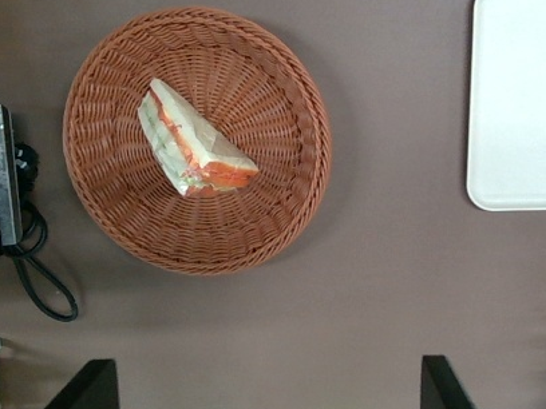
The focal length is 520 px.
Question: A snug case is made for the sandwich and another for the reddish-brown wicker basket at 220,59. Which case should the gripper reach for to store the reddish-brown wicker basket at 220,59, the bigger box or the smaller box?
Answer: the bigger box

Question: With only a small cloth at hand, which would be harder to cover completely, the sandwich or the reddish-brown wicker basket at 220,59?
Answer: the reddish-brown wicker basket

